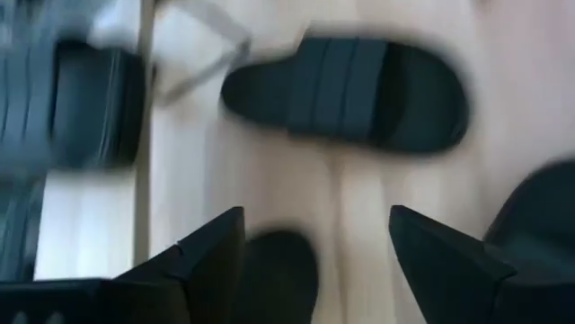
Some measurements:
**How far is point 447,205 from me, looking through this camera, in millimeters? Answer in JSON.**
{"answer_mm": 218}

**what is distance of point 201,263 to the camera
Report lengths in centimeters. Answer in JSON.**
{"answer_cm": 7}

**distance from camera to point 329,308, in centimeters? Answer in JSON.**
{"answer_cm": 26}

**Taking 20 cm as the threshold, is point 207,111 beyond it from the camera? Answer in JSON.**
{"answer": true}

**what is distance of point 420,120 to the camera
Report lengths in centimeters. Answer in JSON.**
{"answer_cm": 22}

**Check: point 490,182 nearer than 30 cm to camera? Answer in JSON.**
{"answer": true}

